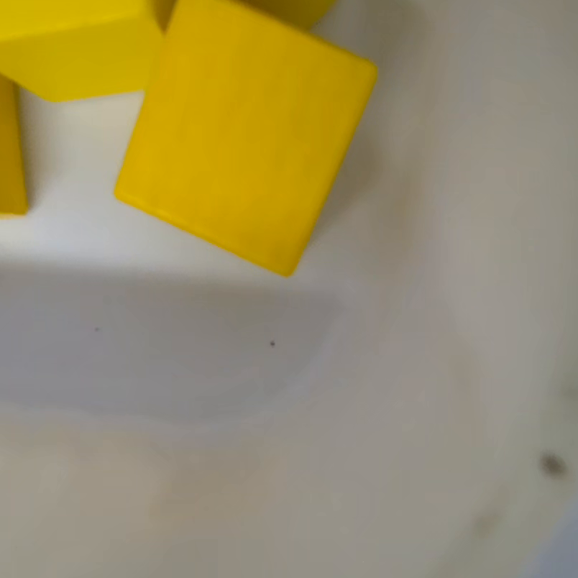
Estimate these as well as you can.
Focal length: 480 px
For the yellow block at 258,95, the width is 28 mm.
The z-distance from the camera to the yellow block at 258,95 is 66 mm.
